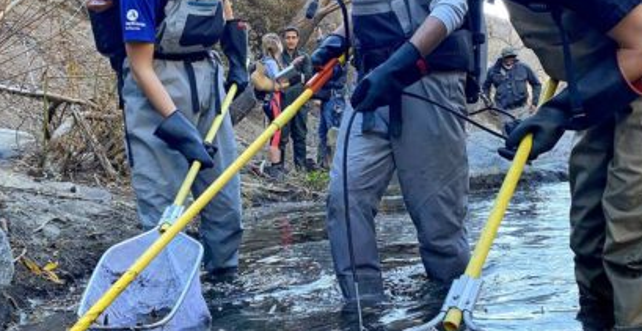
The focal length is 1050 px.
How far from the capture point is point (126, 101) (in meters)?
5.20

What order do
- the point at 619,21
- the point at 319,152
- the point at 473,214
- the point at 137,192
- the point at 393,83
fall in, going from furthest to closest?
the point at 319,152, the point at 473,214, the point at 137,192, the point at 393,83, the point at 619,21

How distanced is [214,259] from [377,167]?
4.58ft

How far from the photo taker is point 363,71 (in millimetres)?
4559

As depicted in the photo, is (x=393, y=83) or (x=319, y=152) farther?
(x=319, y=152)

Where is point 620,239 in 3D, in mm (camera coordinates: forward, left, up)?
(3626, -1041, -256)

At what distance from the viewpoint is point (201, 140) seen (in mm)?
5146

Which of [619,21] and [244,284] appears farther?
[244,284]

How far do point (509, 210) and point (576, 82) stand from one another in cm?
547

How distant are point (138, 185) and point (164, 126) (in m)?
0.43

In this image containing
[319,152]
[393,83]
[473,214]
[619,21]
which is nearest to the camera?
[619,21]

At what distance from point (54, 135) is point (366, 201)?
5187mm

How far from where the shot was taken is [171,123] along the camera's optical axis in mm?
4897

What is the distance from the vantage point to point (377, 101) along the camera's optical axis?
4.04 metres

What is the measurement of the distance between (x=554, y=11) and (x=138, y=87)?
92.2 inches

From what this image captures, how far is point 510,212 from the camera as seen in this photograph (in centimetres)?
853

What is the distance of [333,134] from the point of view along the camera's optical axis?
616 inches

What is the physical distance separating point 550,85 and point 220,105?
1990 mm

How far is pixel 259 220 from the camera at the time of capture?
8871 millimetres

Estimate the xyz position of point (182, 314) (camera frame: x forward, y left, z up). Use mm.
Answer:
(4447, 582, -629)

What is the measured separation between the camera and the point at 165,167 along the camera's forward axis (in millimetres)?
5202

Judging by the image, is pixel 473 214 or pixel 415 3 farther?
pixel 473 214

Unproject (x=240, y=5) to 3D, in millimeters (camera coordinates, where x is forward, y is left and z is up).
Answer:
(22427, 1709, 3421)
